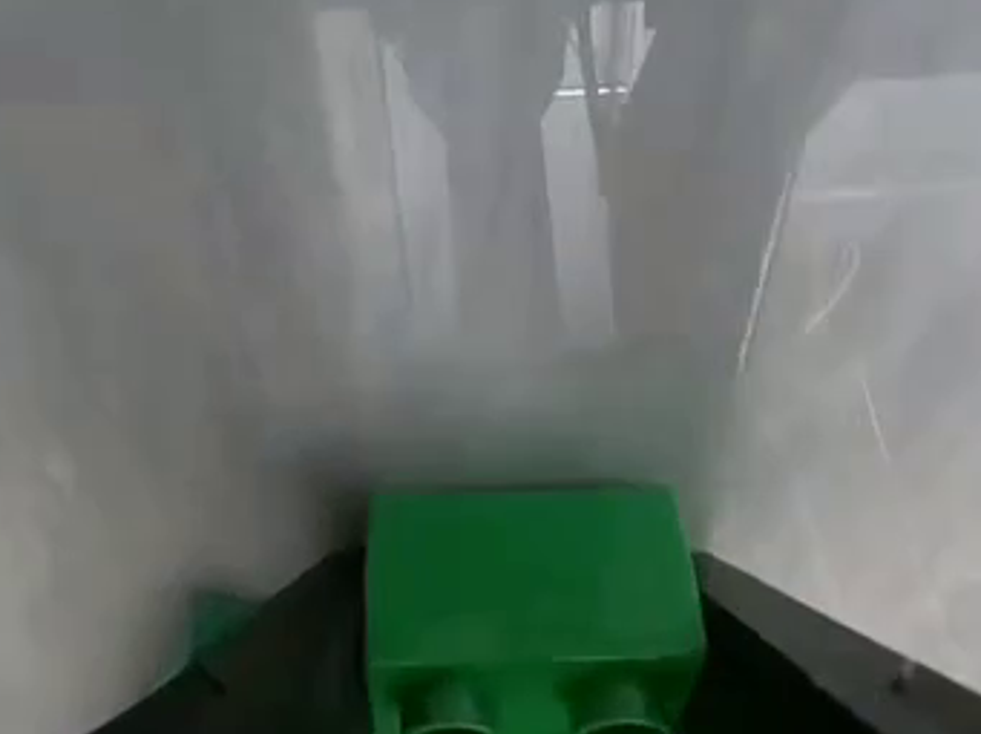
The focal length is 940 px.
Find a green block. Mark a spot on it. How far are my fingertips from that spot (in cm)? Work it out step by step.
Where the fingertips would meet: at (504, 596), depth ≈ 10.9 cm
Green block: at (533, 582), depth ≈ 9.2 cm
Ahead = object depth − fingertip depth = 9.2 − 10.9 = -1.7 cm
Right of the fingertips ≈ 0.1 cm
Down from the fingertips ≈ -0.4 cm
Distance = √(ahead² + right² + down²) = √((-1.7)² + 0.1² + (-0.4)²) = 1.7 cm
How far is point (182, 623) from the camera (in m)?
0.112
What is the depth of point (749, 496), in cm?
9.4
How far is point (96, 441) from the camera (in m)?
0.086
